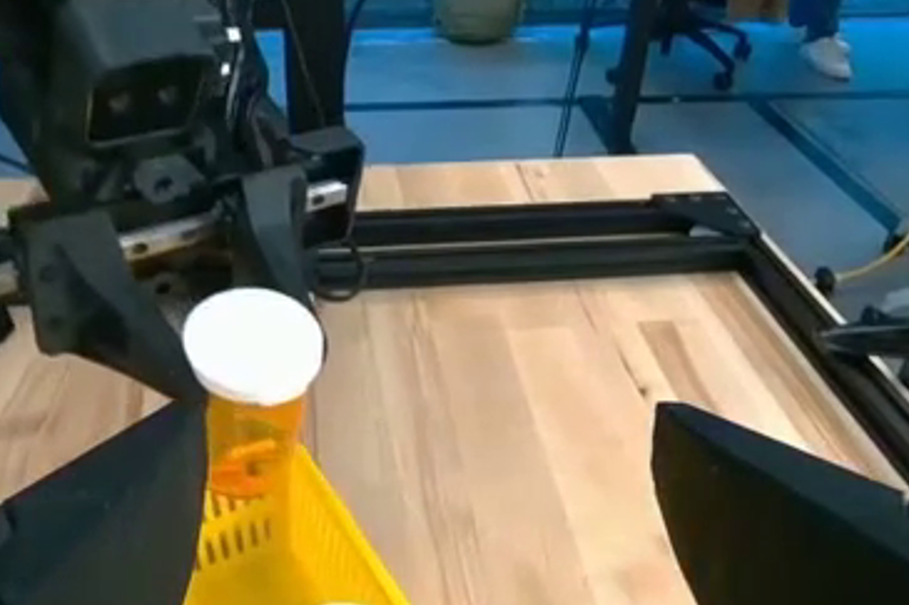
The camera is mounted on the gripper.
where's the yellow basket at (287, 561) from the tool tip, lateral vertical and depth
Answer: 1.9 in to the left, 7.6 in down, 8.3 in forward.
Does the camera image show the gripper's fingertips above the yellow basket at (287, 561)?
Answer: Yes.
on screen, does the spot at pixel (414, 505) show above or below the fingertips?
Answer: Below.
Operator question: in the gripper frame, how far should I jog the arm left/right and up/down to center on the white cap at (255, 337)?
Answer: 1.9 in to the left, 2.0 in down.
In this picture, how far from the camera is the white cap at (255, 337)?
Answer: About 10.5 in.
